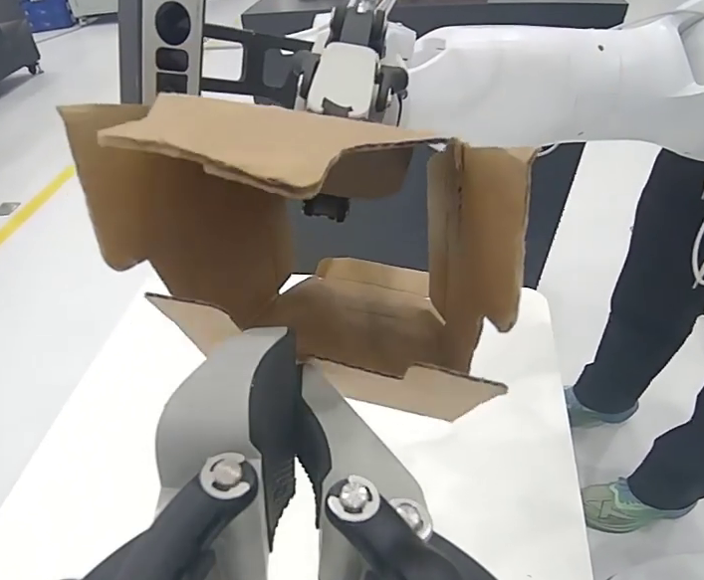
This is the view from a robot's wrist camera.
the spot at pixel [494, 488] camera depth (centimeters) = 46.6
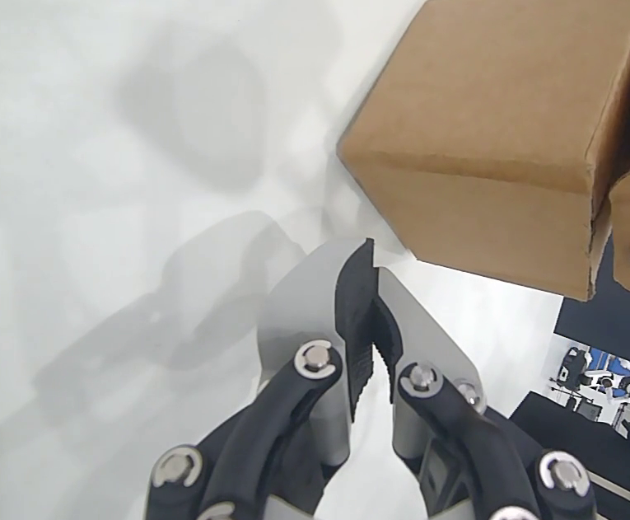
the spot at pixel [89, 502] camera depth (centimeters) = 11.1
